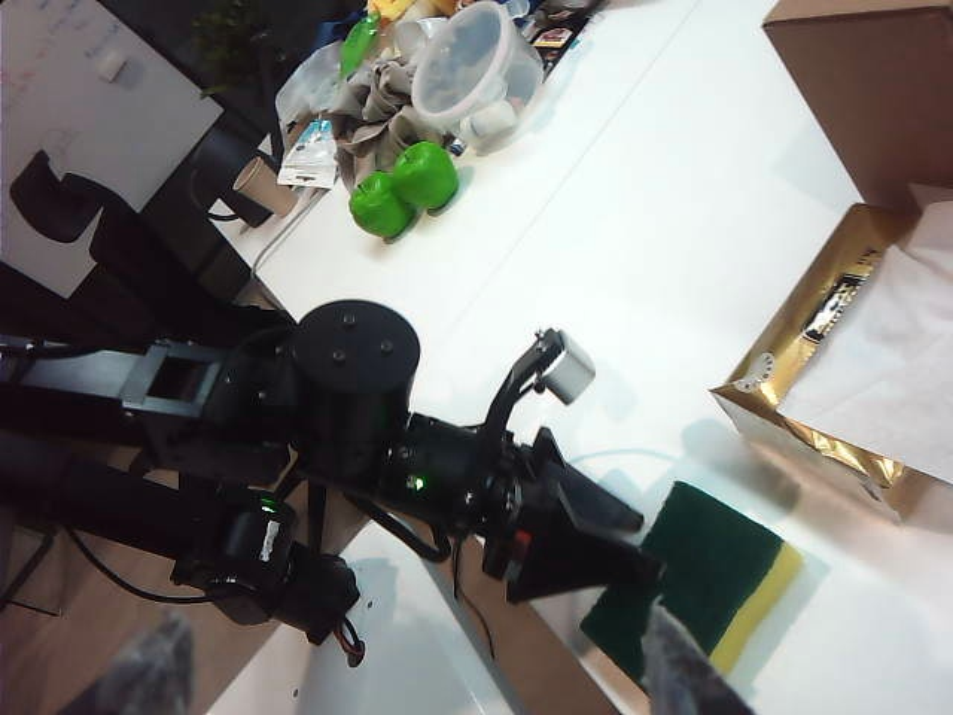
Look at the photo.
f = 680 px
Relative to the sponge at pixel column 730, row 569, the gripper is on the left.
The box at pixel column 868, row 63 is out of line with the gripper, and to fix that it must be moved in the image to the left.
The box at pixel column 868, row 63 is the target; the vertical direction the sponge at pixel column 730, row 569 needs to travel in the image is up.
